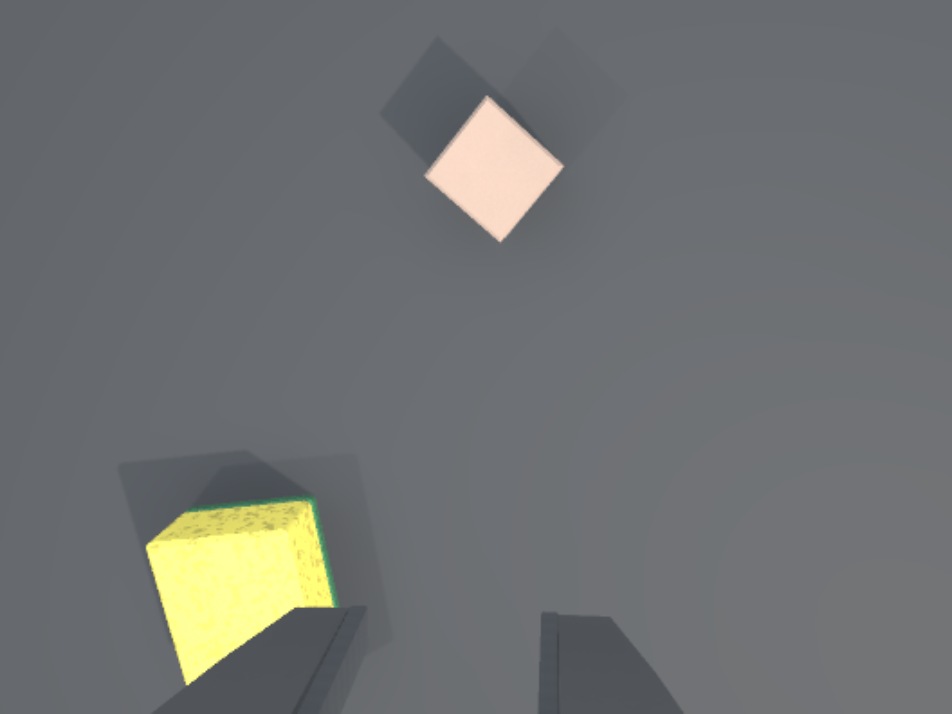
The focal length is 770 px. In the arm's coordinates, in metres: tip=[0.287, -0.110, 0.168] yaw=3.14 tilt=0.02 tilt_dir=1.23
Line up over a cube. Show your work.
Cube: at (493, 170)
Where the gripper would land: (529, 313)
Error right in the image ≈ -0.013 m
Error up in the image ≈ 0.056 m
Image right, in the arm's axes = (cos(yaw), sin(yaw)) = (cos(3.14), sin(3.14)) = (-1.000, 0.002)
Image up, in the arm's axes = (-sin(yaw), cos(yaw)) = (-0.002, -1.000)
Move = error right × image right + error up × image up = -0.013 × (-1.000, 0.002) + 0.056 × (-0.002, -1.000) = (0.013, -0.056) m
Goal = tip + move = (0.287, -0.110) + (0.013, -0.056) = (0.300, -0.166) m
Length of the move = √(0.013² + (-0.056)²) = 0.057 m
Lined up already (within 0.02 m)? 0.057 ≥ 0.02, so no
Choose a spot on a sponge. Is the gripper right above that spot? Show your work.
Sponge: at (238, 574)
Where the gripper would land: (529, 313)
Error right in the image ≈ -0.114 m
Error up in the image ≈ -0.104 m
Image right, in the arm's axes = (cos(yaw), sin(yaw)) = (cos(3.14), sin(3.14)) = (-1.000, 0.002)
Image up, in the arm's axes = (-sin(yaw), cos(yaw)) = (-0.002, -1.000)
Move = error right × image right + error up × image up = -0.114 × (-1.000, 0.002) + (-0.104) × (-0.002, -1.000) = (0.114, 0.104) m
Goal = tip + move = (0.287, -0.110) + (0.114, 0.104) = (0.401, -0.006) m
Length of the move = √(0.114² + 0.104²) = 0.154 m
Lined up (within 0.02 m)? 0.154 ≥ 0.02, so no
